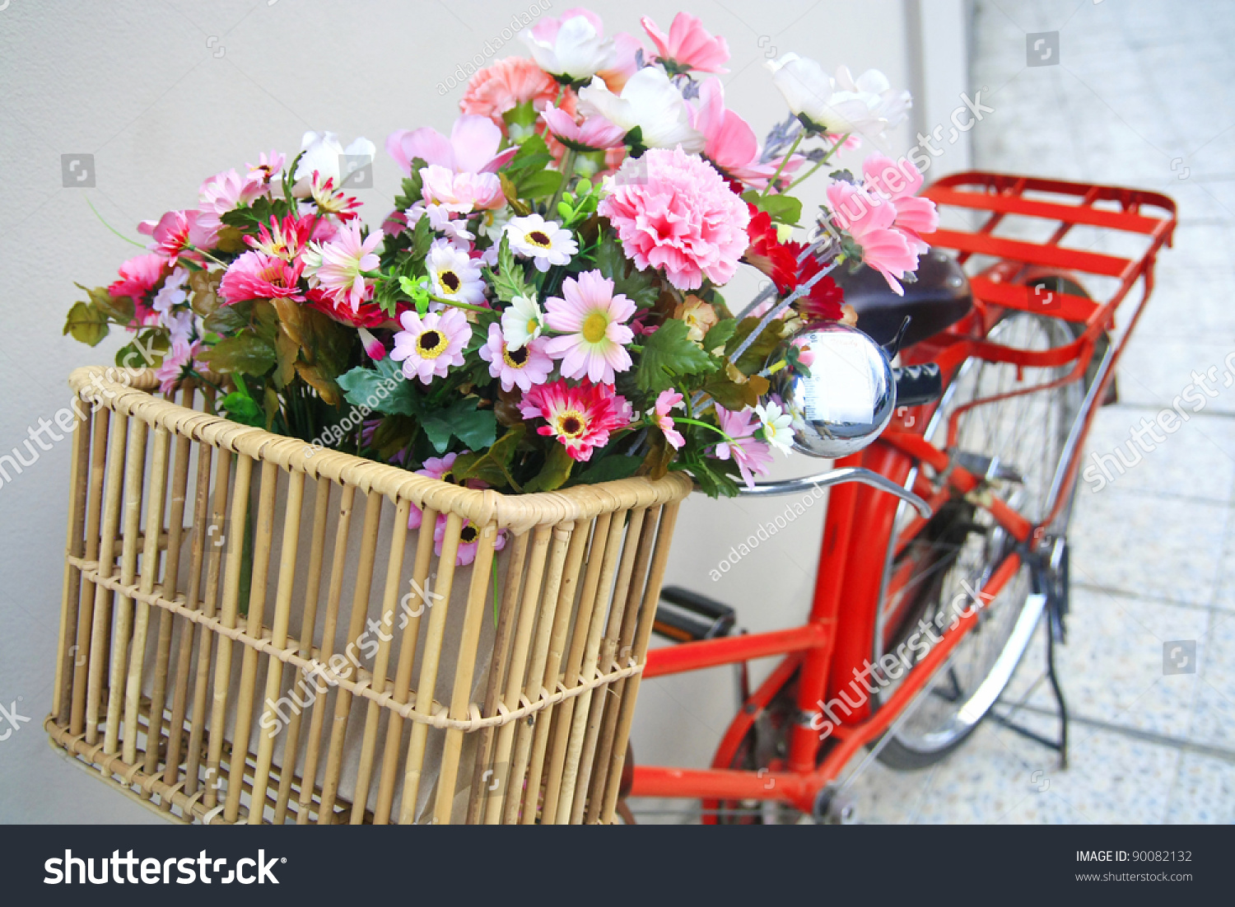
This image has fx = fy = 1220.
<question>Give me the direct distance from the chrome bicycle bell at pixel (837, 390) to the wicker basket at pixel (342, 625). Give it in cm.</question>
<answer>33.0 cm</answer>
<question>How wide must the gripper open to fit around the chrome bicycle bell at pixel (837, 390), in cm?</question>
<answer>I'd say 7.7 cm.</answer>
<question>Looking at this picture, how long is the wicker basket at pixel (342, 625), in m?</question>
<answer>I make the wicker basket at pixel (342, 625) about 0.340 m.</answer>
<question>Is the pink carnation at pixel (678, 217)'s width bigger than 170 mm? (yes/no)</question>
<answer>no</answer>
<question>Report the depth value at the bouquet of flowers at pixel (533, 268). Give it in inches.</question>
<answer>Looks like 27.9 in.</answer>
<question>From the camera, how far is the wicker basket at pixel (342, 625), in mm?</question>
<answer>Depth: 718 mm.</answer>
